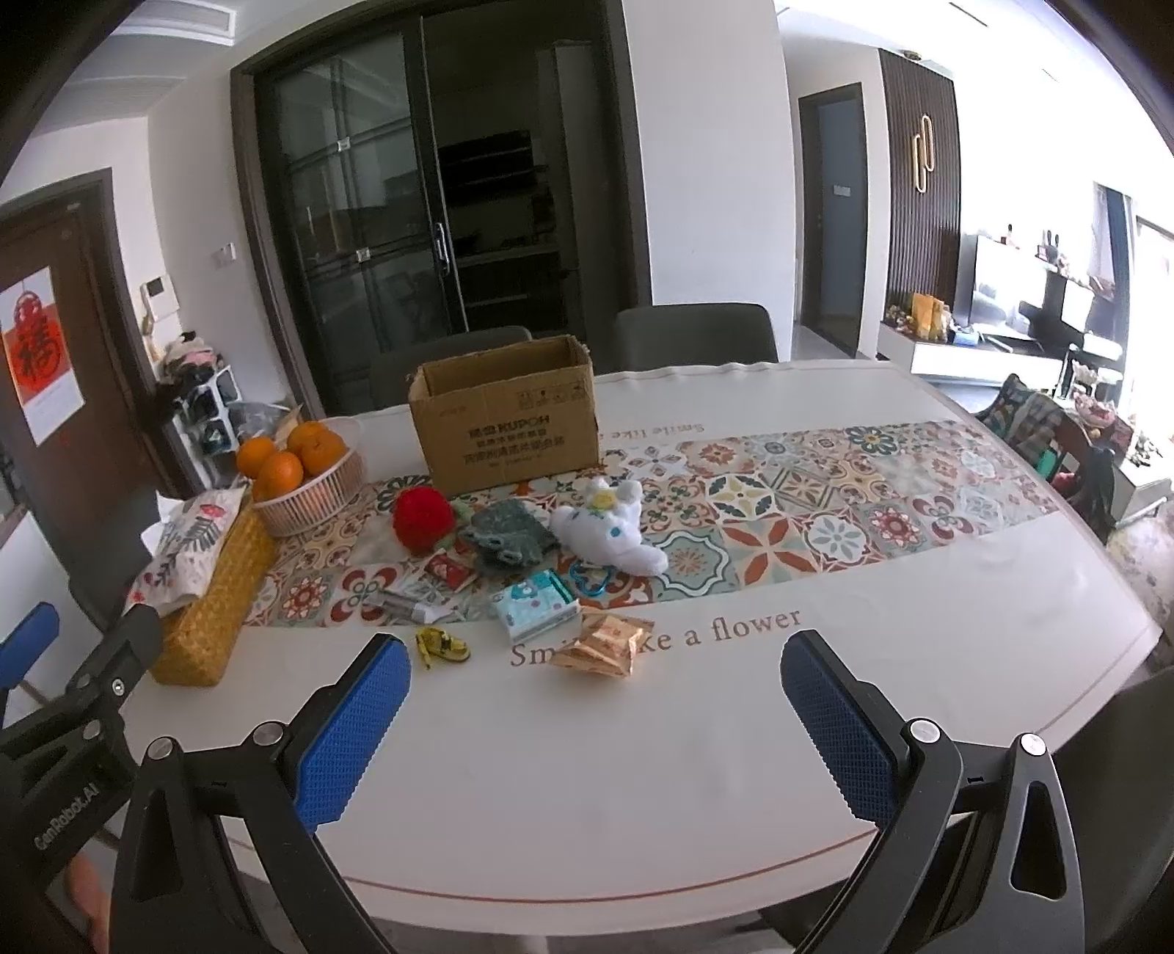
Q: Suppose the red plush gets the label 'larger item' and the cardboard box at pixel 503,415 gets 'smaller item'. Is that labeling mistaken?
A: yes
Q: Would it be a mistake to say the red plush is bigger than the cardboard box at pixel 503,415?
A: yes
